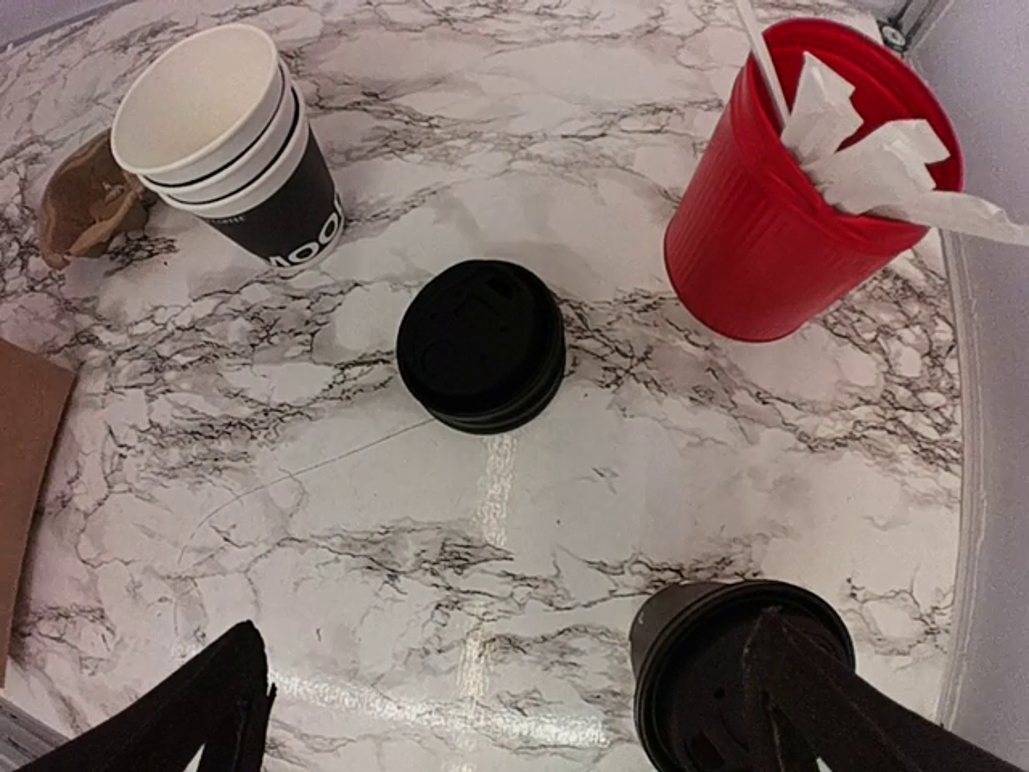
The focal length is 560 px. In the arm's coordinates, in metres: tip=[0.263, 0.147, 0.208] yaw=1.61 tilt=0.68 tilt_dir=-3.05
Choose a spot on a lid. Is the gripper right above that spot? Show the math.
Lid: pixel (479, 341)
Where the gripper would land: (521, 562)
Offset right in the picture ~ -0.017 m
Offset up in the picture ~ 0.109 m
Picture right, in the arm's axes = (cos(yaw), sin(yaw)) = (cos(1.61), sin(1.61)) = (-0.039, 0.999)
Picture up, in the arm's axes = (-sin(yaw), cos(yaw)) = (-0.999, -0.039)
Move = offset right * picture right + offset up * picture up = -0.017 * (-0.039, 0.999) + 0.109 * (-0.999, -0.039) = (-0.108, -0.021) m
New position = tip + move = (0.263, 0.147) + (-0.108, -0.021) = (0.155, 0.126) m
Length of the move = sqrt((-0.108)**2 + (-0.021)**2) = 0.110 m
Lined up (within 0.02 m)? 0.110 >= 0.02, so no
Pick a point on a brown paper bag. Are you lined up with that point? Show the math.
Brown paper bag: pixel (34, 385)
Where the gripper would land: (521, 562)
Offset right in the picture ~ -0.328 m
Offset up in the picture ~ 0.097 m
Picture right, in the arm's axes = (cos(yaw), sin(yaw)) = (cos(1.61), sin(1.61)) = (-0.039, 0.999)
Picture up, in the arm's axes = (-sin(yaw), cos(yaw)) = (-0.999, -0.039)
Move = offset right * picture right + offset up * picture up = -0.328 * (-0.039, 0.999) + 0.097 * (-0.999, -0.039) = (-0.084, -0.331) m
New position = tip + move = (0.263, 0.147) + (-0.084, -0.331) = (0.179, -0.184) m
Length of the move = sqrt((-0.084)**2 + (-0.331)**2) = 0.341 m
Lined up (within 0.02 m)? 0.341 >= 0.02, so no
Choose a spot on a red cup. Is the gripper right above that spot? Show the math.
Red cup: pixel (762, 256)
Where the gripper would land: (521, 562)
Offset right in the picture ~ 0.109 m
Offset up in the picture ~ 0.129 m
Picture right, in the arm's axes = (cos(yaw), sin(yaw)) = (cos(1.61), sin(1.61)) = (-0.039, 0.999)
Picture up, in the arm's axes = (-sin(yaw), cos(yaw)) = (-0.999, -0.039)
Move = offset right * picture right + offset up * picture up = 0.109 * (-0.039, 0.999) + 0.129 * (-0.999, -0.039) = (-0.133, 0.104) m
New position = tip + move = (0.263, 0.147) + (-0.133, 0.104) = (0.130, 0.251) m
Length of the move = sqrt((-0.133)**2 + 0.104**2) = 0.169 m
Lined up (within 0.02 m)? 0.169 >= 0.02, so no
